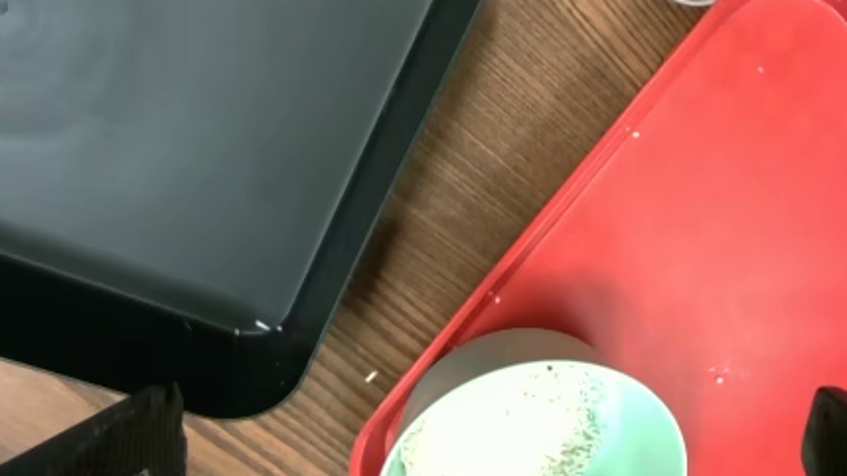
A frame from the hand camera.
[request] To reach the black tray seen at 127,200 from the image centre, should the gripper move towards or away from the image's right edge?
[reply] Away from.
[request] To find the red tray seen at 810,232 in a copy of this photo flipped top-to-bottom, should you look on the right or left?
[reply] Right.
